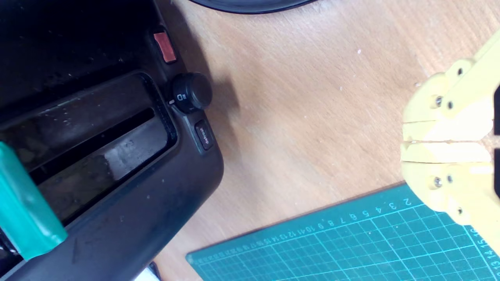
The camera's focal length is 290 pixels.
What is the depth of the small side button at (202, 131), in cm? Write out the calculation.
Real size ≈ 2.9 cm
Edge pixels: (199, 122), (210, 147)
Size in pixels = √((210 - 199)² + (147 - 122)²) = 27 px
Distance = focal length · real size / size in pixels = 290 · 2.9 / 27 = 31.1 cm
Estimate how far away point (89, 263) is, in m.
0.192
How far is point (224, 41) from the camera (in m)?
0.303
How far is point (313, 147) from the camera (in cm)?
30.9
